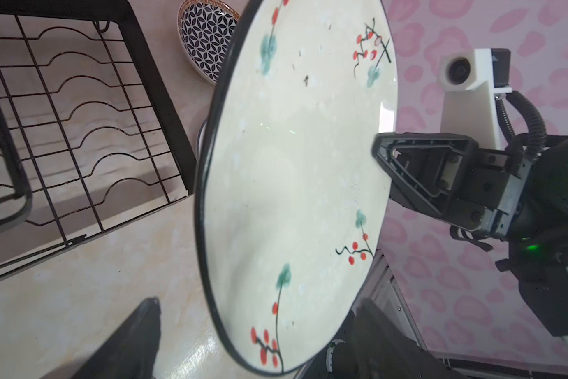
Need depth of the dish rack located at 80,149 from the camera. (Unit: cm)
35.4

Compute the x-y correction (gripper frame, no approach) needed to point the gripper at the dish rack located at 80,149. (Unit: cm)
22.5 left and 6.4 down

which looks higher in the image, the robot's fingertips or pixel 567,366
the robot's fingertips

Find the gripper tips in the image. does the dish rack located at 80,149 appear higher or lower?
higher

